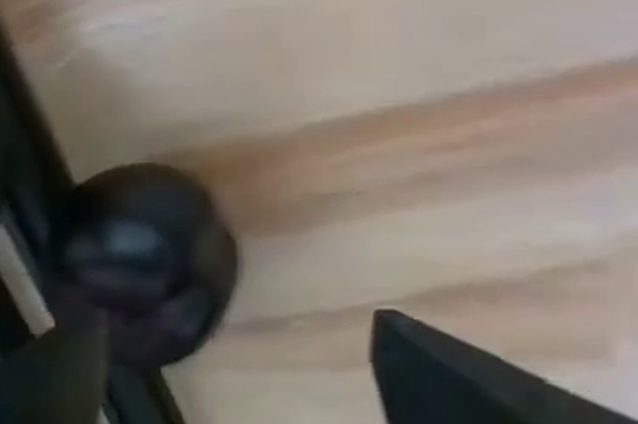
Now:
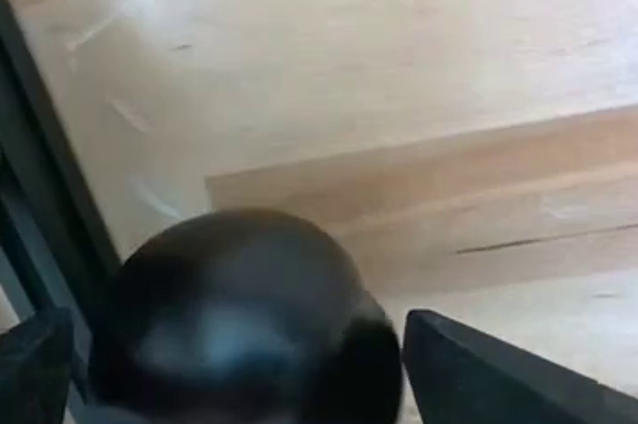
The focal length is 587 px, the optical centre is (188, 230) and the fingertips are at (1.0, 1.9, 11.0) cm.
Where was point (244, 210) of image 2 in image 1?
[144, 165]
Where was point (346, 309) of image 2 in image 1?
[206, 226]
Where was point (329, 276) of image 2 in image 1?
[196, 208]
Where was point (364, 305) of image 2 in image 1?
[216, 226]
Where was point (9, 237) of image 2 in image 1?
[12, 197]
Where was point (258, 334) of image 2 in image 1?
[144, 235]
